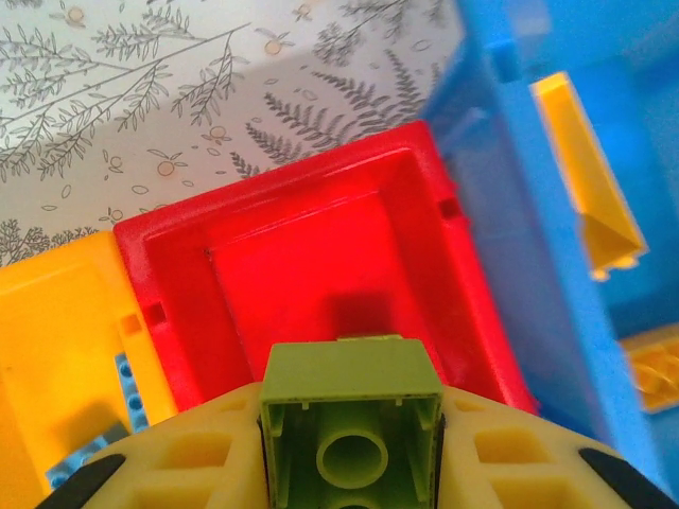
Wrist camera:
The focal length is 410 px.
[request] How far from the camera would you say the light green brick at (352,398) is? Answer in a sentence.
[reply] From the lens, the light green brick at (352,398) is about 74 millimetres away.
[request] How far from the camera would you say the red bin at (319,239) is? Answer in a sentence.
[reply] From the lens, the red bin at (319,239) is about 222 millimetres away.
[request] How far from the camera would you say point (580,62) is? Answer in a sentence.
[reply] From the lens, point (580,62) is about 229 millimetres away.
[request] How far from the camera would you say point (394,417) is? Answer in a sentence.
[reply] From the lens, point (394,417) is about 84 millimetres away.
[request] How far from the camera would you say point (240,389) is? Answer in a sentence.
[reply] From the lens, point (240,389) is about 87 millimetres away.
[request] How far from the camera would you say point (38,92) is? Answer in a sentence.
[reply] From the lens, point (38,92) is about 220 millimetres away.
